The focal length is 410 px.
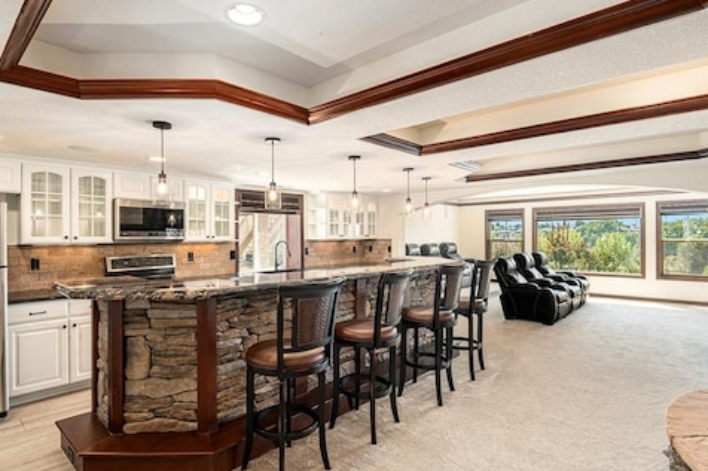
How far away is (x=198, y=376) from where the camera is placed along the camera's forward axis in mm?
2565

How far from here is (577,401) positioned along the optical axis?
363 cm

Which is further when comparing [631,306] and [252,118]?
[631,306]

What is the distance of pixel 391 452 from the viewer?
107 inches

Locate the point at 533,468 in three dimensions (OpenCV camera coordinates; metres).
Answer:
(1.09, 1.43, 2.57)

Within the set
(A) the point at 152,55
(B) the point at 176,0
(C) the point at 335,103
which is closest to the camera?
(B) the point at 176,0

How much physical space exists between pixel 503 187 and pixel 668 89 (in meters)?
3.53

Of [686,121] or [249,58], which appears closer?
[249,58]

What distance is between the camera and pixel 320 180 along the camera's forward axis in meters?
5.87

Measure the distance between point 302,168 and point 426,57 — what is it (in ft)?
9.01

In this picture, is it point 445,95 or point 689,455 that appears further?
point 445,95

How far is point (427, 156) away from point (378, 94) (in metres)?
2.12

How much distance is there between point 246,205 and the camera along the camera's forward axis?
5.92 metres

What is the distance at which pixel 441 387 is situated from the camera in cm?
366

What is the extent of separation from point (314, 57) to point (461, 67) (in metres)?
0.86

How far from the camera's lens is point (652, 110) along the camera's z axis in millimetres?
3245

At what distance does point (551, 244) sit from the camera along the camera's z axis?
1027 centimetres

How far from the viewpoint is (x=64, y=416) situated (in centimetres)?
329

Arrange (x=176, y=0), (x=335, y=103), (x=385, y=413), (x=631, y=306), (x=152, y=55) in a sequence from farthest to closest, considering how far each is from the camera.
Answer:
(x=631, y=306) → (x=385, y=413) → (x=335, y=103) → (x=152, y=55) → (x=176, y=0)

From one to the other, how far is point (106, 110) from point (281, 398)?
208 centimetres

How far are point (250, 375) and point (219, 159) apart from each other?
2.50m

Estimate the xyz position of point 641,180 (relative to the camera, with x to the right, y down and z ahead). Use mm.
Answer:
(3920, -754, 5818)

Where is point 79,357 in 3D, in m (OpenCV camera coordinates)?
(-2.66, 1.18, 3.82)
